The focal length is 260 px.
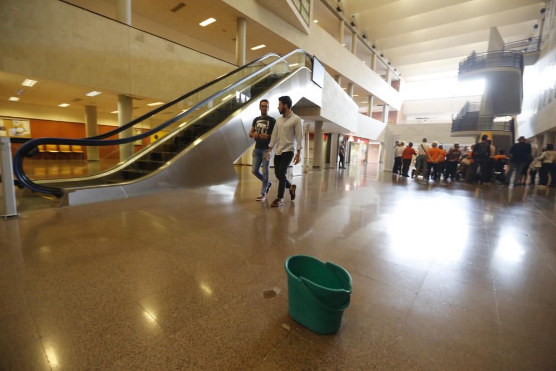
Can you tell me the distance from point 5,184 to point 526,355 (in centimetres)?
501

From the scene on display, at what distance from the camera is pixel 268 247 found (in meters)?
2.47

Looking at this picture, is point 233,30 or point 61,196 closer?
point 61,196

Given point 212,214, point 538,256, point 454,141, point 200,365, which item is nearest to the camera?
point 200,365

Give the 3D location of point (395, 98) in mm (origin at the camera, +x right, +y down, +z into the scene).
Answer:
(14666, -10817, 31844)

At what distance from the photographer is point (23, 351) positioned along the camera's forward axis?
45.1 inches

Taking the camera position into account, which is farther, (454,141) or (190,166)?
(454,141)

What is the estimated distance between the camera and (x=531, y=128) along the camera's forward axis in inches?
664

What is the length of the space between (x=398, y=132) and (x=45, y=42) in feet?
98.1

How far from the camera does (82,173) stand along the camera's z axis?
6332 mm

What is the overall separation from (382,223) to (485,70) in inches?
835

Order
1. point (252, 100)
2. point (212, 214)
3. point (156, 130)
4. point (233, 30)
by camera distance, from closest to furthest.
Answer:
point (212, 214) → point (156, 130) → point (252, 100) → point (233, 30)

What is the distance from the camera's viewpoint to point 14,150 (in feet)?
11.6

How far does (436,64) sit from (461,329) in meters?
38.8

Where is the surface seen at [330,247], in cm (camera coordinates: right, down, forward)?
(52, 62, 254)

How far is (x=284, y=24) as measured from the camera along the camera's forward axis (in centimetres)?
1399

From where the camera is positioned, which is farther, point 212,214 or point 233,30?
point 233,30

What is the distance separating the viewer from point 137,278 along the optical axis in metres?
1.83

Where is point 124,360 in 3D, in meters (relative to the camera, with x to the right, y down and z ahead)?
(-0.68, 0.77, 1.12)

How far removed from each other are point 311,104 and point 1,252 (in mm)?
11610

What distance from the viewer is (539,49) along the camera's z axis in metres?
18.8

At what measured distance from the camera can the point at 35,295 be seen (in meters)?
1.58

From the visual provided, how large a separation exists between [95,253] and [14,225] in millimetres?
1556
